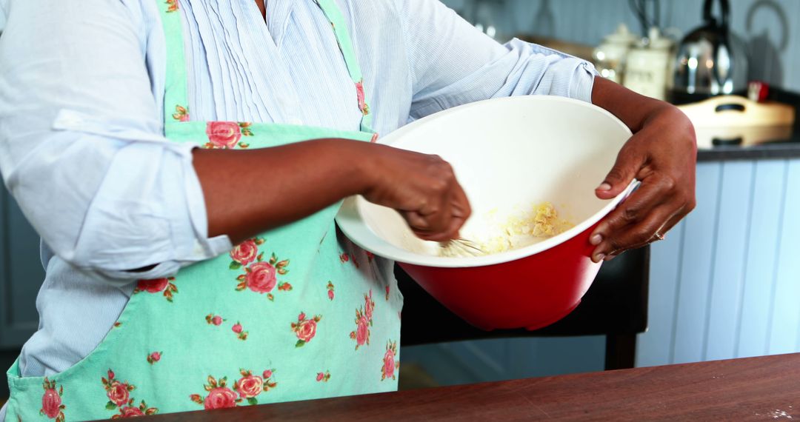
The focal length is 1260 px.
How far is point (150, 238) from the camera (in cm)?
94.9
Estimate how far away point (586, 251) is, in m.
1.095
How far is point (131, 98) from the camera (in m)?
0.974
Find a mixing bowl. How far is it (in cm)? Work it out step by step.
Location: (505, 182)
Opposite edges: (423, 288), (603, 110)
Size in pixels = √((603 − 423)² + (288 − 110)²) = 253 px
Physical size ≈ 25.0 cm
Depth = focal length × physical size / size in pixels = 1260 × 25.0 / 253 = 124.5 cm
